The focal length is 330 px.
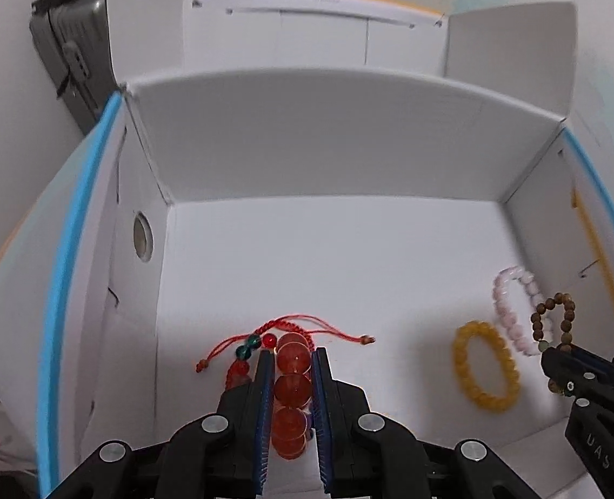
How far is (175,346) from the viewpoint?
209mm

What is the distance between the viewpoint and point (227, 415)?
7.2 centimetres

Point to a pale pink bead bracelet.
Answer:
(512,305)

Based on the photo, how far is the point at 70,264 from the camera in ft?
0.362

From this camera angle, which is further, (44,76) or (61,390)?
(44,76)

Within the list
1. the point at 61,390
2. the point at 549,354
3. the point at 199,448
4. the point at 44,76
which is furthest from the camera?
the point at 44,76

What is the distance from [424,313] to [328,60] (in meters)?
0.323

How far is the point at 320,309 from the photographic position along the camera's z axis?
0.759ft

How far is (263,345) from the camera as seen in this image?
21.1 cm

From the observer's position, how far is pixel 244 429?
0.232 ft

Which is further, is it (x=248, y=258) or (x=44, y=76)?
(x=44, y=76)

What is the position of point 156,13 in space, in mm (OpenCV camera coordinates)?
(-127, -213, 216)

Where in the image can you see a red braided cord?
(278, 332)

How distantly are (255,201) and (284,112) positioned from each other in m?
0.088

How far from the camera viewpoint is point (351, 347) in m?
0.219

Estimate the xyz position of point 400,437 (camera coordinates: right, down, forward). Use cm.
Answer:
(2.2, 4.2, 6.5)

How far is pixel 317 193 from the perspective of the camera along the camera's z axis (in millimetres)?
277

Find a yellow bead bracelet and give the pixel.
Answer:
[485,365]

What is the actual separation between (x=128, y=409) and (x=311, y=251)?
0.554 ft

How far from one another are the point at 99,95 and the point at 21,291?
380mm
